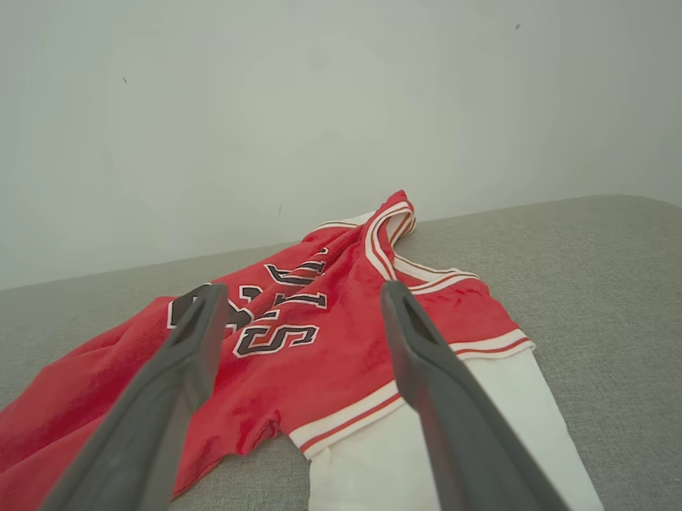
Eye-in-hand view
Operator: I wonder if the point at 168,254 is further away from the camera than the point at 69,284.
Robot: Yes
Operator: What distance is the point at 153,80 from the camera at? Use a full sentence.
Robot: From the lens, the point at 153,80 is about 0.577 meters away.
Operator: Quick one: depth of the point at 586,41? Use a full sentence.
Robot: The depth of the point at 586,41 is 0.543 meters.
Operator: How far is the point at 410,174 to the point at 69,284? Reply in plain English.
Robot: Straight-line distance, the point at 410,174 to the point at 69,284: 0.521 meters.
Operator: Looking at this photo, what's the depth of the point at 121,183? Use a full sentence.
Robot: The camera sees the point at 121,183 at a depth of 0.637 meters.
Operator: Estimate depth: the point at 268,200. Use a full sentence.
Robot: The distance between the lens and the point at 268,200 is 0.642 meters.
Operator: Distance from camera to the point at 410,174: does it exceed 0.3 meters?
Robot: Yes
